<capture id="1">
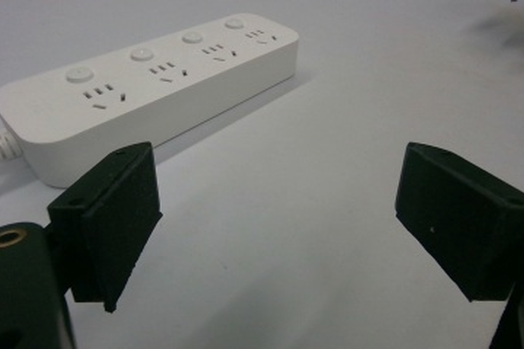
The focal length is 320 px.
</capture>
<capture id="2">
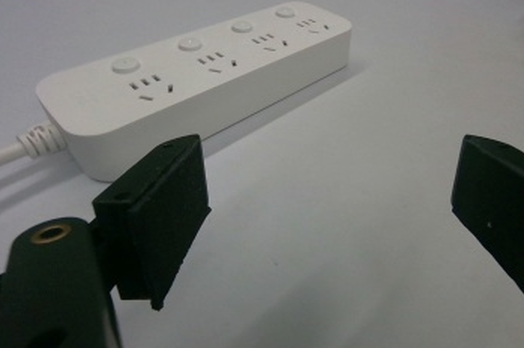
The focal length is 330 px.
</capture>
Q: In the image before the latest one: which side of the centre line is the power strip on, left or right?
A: Left.
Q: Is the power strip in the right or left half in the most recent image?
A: Left.
